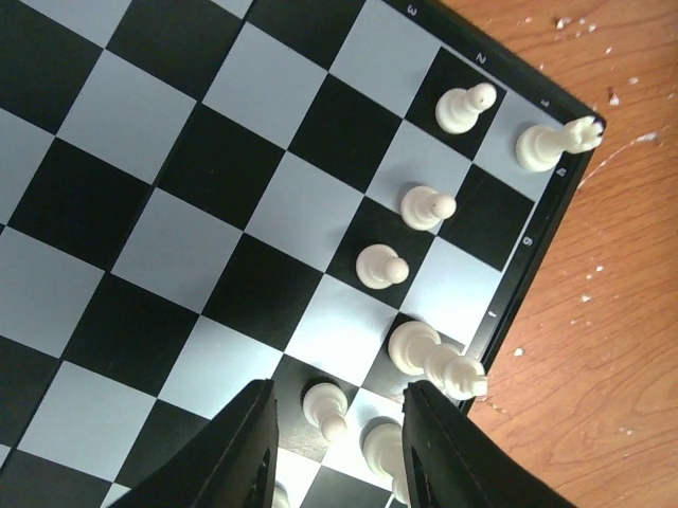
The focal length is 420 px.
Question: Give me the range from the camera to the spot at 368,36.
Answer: 5.8 inches

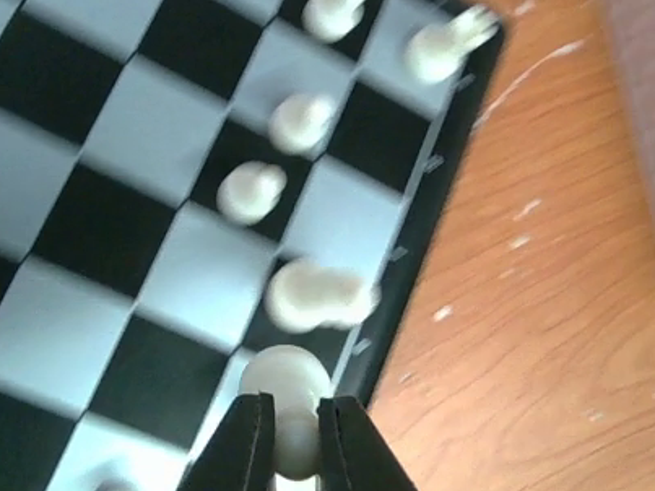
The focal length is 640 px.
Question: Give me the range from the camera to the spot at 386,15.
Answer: 8.1 inches

